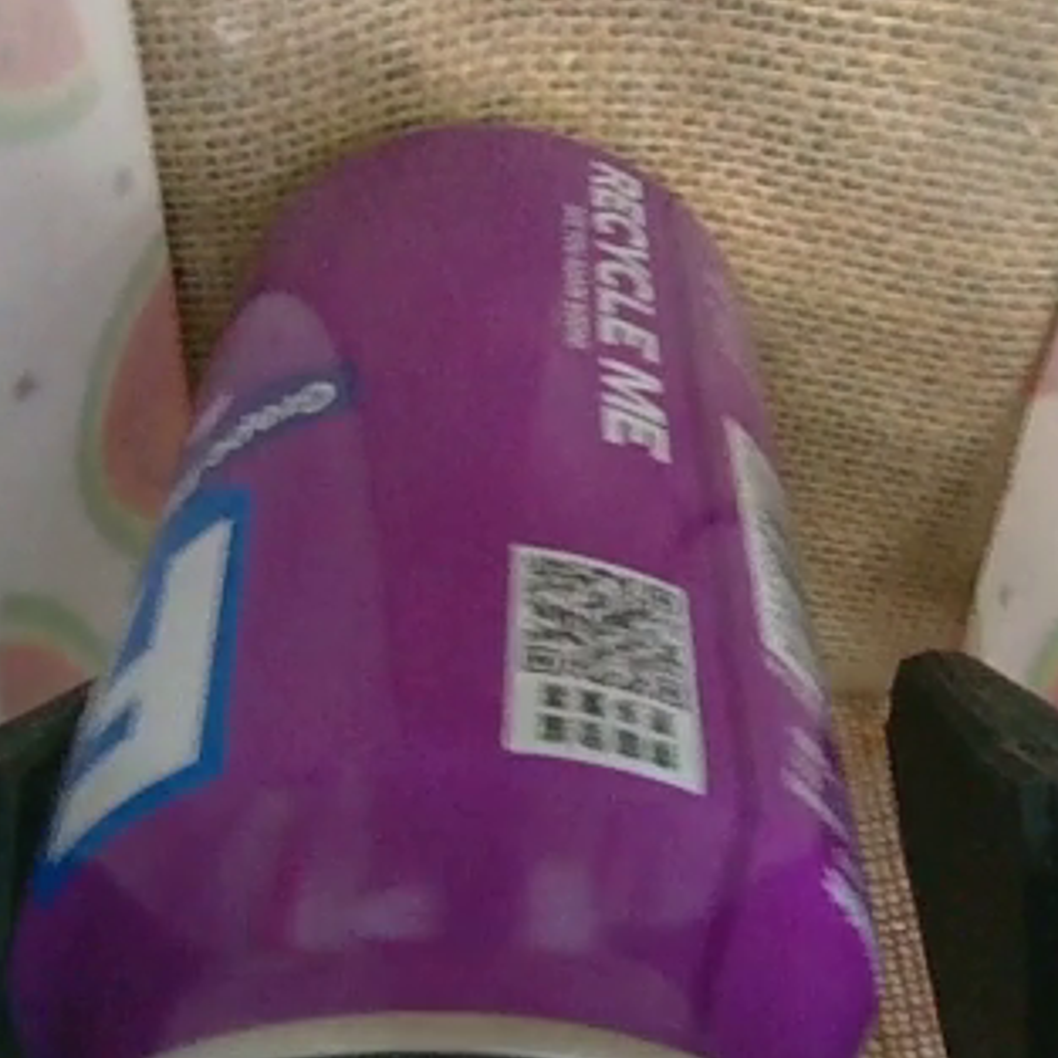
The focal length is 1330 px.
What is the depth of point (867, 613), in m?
0.21
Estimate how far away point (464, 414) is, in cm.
11.7
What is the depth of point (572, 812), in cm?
8.9
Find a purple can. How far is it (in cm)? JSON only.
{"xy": [447, 965], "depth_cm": 8.2}
